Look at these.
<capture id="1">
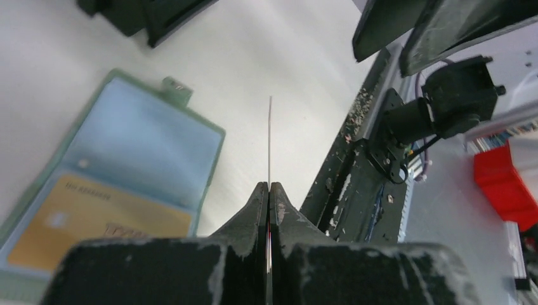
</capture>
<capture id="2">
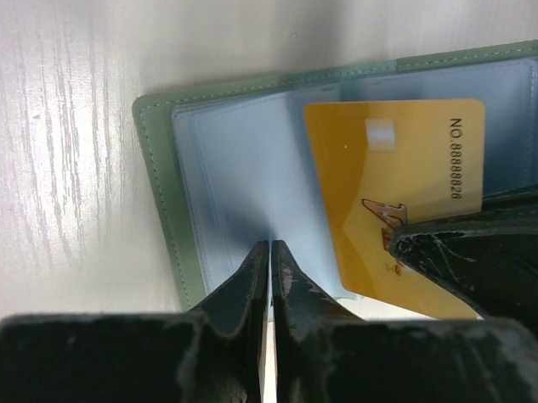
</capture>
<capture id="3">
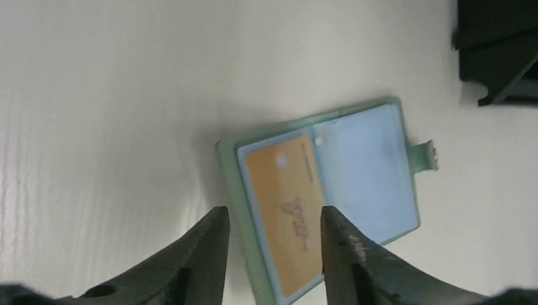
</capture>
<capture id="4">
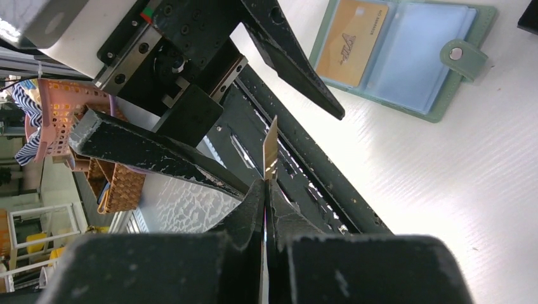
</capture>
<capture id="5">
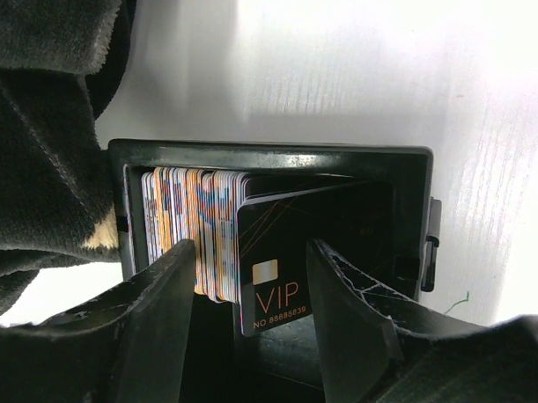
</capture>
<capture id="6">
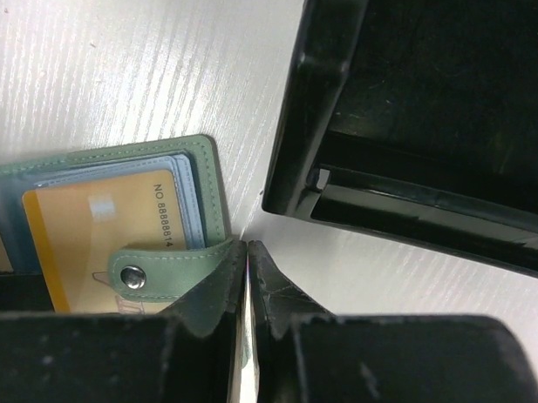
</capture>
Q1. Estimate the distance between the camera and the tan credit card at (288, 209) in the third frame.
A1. 22.9 cm.

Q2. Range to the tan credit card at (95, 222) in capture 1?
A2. 16.3 cm.

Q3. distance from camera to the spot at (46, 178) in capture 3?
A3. 18.7 cm.

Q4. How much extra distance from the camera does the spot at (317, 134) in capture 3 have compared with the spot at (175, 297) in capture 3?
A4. 18.0 cm.

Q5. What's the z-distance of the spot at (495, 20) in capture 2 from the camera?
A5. 15.7 cm.

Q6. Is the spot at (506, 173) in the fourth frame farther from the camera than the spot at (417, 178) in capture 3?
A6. No.

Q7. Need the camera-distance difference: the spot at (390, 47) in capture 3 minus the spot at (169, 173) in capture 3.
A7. 7.8 cm.

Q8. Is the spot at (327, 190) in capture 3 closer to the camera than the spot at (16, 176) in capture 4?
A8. Yes.

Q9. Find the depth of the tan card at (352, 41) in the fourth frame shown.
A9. 30.0 cm.

